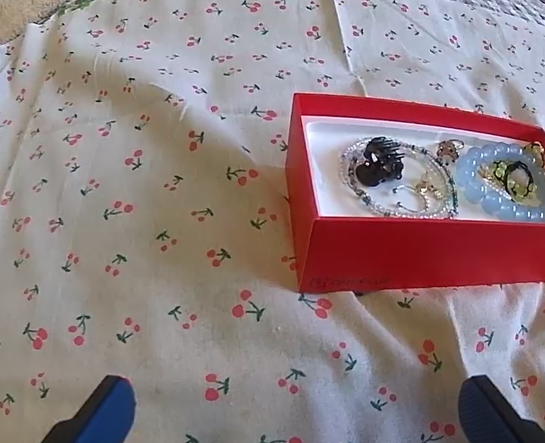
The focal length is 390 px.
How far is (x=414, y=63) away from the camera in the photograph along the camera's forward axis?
32.3 centimetres

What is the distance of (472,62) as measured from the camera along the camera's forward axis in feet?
1.118

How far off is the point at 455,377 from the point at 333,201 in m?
0.109

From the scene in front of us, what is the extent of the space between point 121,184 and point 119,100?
0.085 m

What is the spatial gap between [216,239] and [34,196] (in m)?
0.142

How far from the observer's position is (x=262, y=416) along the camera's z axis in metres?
0.158

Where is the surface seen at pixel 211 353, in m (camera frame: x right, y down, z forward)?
(-0.030, 0.062, 0.174)

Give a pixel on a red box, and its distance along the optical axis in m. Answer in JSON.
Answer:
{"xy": [436, 251], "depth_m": 0.171}

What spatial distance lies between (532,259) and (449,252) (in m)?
0.063

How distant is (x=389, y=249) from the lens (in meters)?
0.167

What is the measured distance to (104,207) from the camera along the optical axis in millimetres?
224

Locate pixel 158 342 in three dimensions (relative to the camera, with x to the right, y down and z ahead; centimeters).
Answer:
(-5.6, 5.8, 17.7)

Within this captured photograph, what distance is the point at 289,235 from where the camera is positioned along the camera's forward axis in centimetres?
21.3

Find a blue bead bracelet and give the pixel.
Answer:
[506,207]

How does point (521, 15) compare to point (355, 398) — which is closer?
point (355, 398)

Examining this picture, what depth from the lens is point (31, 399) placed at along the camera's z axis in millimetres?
158

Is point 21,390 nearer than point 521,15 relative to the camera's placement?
Yes

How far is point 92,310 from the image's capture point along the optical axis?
187mm

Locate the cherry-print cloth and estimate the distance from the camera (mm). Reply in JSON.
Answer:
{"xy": [184, 251], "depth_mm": 205}
